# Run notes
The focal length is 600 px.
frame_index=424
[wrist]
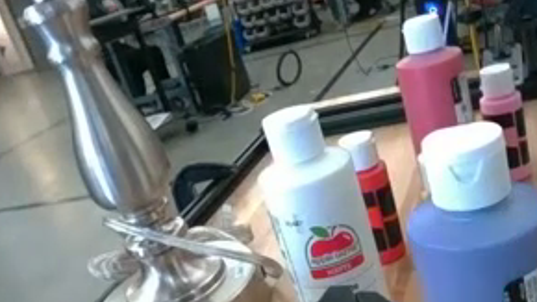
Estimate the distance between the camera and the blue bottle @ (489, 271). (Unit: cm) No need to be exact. about 20 centimetres
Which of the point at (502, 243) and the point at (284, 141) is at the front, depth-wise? the point at (502, 243)
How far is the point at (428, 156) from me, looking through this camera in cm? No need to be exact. about 22 centimetres
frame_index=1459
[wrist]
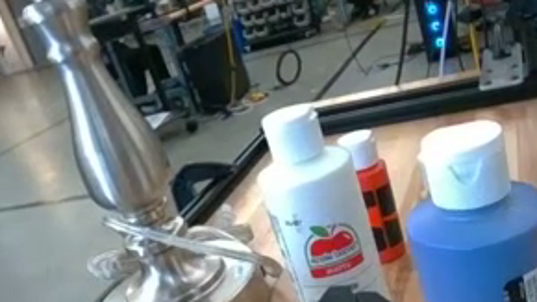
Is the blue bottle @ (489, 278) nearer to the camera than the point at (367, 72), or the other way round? the blue bottle @ (489, 278)
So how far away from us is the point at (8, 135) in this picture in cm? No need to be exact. about 458 centimetres
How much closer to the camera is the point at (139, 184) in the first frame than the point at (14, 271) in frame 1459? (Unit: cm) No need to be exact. 216 centimetres
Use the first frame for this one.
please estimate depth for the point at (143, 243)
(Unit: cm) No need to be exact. about 41 centimetres
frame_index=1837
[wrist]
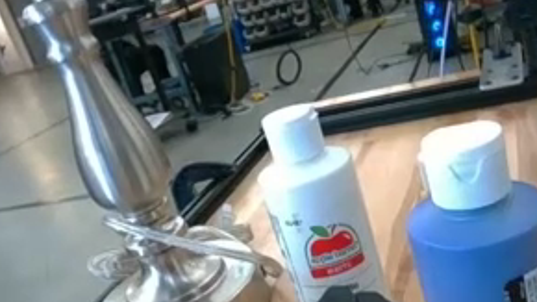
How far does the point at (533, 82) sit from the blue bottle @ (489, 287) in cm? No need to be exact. about 54 centimetres
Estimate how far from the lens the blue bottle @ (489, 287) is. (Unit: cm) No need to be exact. about 20 centimetres
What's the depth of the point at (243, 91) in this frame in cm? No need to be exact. about 390 centimetres
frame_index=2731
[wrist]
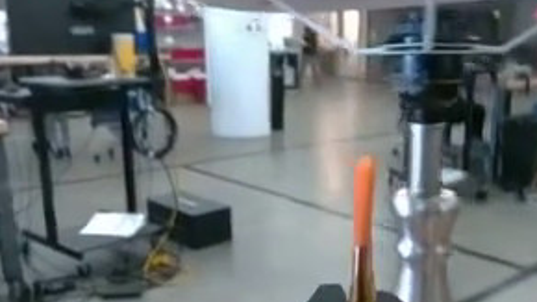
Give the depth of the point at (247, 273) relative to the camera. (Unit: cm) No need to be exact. about 301 centimetres
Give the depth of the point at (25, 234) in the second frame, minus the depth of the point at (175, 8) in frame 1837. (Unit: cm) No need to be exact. -116 centimetres
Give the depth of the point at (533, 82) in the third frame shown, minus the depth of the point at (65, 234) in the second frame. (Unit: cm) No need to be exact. -205 centimetres
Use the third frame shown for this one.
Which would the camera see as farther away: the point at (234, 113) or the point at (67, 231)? the point at (234, 113)
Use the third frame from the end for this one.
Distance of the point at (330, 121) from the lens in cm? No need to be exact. about 80 centimetres
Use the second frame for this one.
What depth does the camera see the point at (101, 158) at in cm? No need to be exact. about 40 centimetres
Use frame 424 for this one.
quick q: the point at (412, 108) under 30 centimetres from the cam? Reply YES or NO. NO
